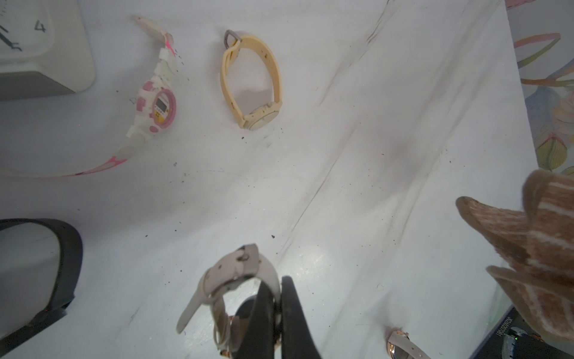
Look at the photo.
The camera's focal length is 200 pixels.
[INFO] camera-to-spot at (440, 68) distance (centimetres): 28.5
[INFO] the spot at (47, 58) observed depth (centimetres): 12.0
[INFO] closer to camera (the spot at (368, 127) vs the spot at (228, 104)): spot at (228, 104)
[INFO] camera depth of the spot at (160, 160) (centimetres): 15.3
